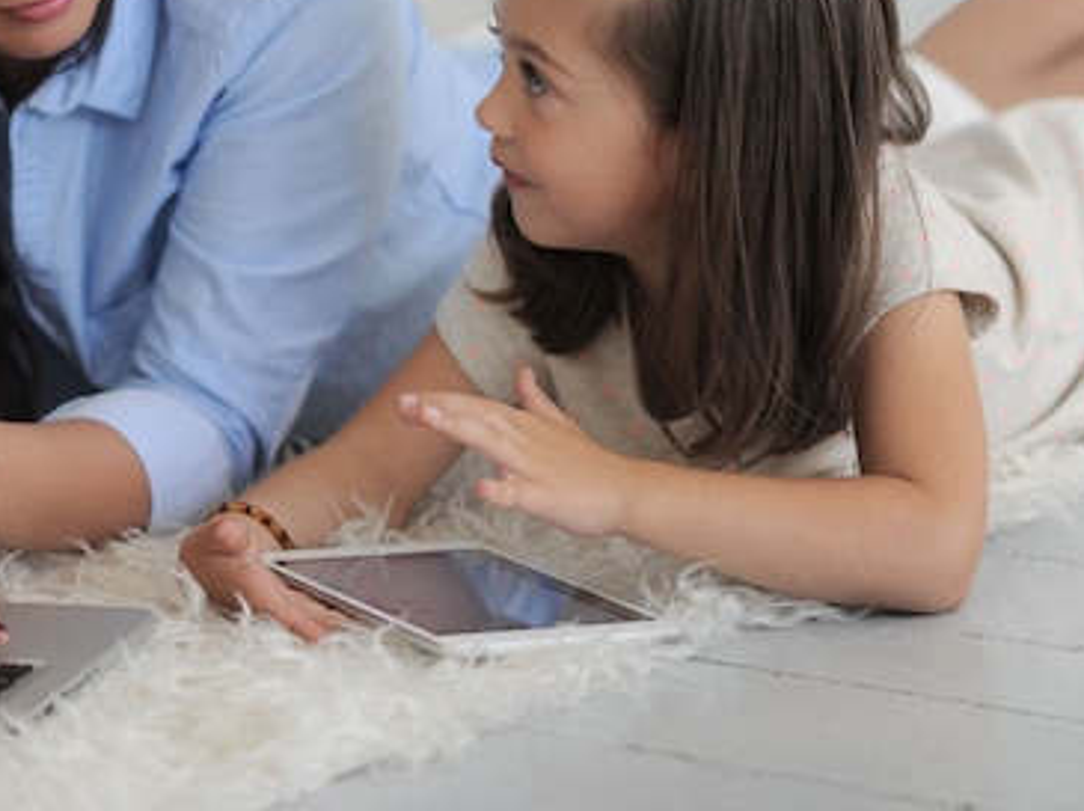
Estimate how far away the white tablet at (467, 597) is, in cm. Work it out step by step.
Edge pixels: (267, 559), (664, 630)
Real size ~ 21.5 cm
Apparent size = sqrt((664 - 267)**2 + (630 - 559)**2) = 403 px
Focal length ~ 2780 px
Depth = focal length * real size / apparent size = 2780 * 21.5 / 403 = 148.3 cm
